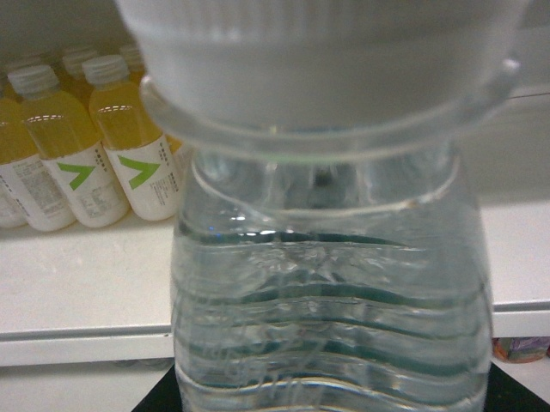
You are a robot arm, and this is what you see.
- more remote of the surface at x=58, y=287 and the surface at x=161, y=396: the surface at x=58, y=287
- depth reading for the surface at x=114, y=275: 355 mm
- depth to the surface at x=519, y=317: 277 mm
